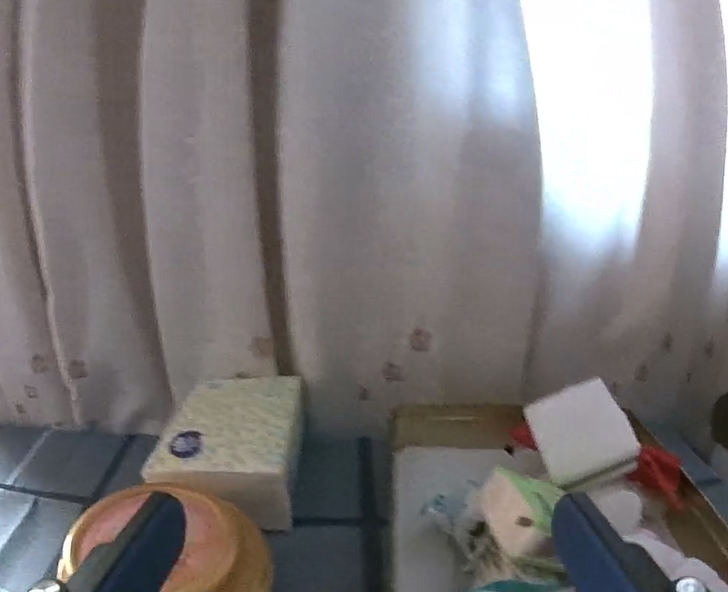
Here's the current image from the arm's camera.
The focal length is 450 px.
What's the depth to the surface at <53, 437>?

13.0 in

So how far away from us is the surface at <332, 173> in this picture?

11.7 in

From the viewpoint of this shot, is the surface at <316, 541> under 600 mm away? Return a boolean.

true

